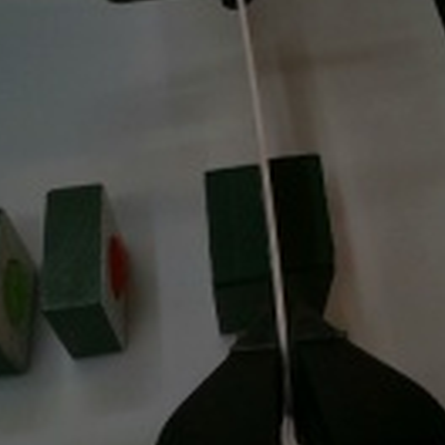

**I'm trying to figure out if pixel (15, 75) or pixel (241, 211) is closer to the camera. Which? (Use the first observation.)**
pixel (241, 211)

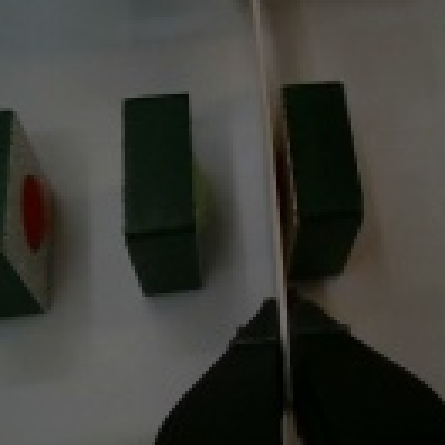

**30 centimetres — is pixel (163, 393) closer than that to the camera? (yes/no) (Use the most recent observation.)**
yes

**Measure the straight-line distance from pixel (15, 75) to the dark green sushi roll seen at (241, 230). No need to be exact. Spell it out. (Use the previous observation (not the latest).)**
fifteen centimetres

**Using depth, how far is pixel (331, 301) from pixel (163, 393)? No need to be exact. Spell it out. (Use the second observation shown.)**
six centimetres

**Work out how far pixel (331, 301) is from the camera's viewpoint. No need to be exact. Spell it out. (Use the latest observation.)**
eighteen centimetres

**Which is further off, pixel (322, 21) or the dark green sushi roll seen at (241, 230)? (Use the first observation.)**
pixel (322, 21)

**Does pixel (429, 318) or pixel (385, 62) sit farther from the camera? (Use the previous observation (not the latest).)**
pixel (385, 62)

